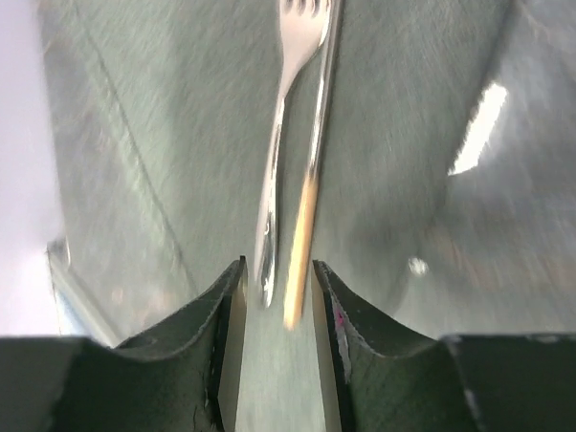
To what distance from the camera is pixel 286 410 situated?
234mm

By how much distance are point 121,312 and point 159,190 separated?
200 mm

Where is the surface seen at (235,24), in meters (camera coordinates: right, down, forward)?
(-0.025, -0.092, 0.177)

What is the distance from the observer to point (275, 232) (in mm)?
197

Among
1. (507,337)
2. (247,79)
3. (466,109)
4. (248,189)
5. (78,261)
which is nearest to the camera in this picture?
(507,337)

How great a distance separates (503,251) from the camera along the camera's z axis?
125 mm

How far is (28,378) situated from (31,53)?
0.468m

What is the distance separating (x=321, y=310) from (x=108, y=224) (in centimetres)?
30.6

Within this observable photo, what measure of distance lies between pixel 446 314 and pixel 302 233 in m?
0.070

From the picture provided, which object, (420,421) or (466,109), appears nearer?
(420,421)

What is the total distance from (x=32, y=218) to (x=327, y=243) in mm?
501

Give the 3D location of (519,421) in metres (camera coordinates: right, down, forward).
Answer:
(0.018, 0.016, 0.030)

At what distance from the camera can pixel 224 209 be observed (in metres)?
0.222

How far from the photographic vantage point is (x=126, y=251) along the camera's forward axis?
1.135 ft

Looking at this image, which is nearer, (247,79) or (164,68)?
(247,79)

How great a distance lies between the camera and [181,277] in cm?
28.2

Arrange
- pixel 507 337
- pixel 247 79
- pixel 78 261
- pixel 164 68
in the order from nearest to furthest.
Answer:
pixel 507 337, pixel 247 79, pixel 164 68, pixel 78 261

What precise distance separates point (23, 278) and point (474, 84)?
0.636m

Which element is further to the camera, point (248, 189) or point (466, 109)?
point (248, 189)

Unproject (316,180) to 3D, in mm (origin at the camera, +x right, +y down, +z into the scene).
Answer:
(13, -16, 168)

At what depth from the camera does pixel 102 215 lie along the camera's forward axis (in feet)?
1.193

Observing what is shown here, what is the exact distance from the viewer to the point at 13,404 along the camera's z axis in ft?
0.099

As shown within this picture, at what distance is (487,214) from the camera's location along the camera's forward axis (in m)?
0.126
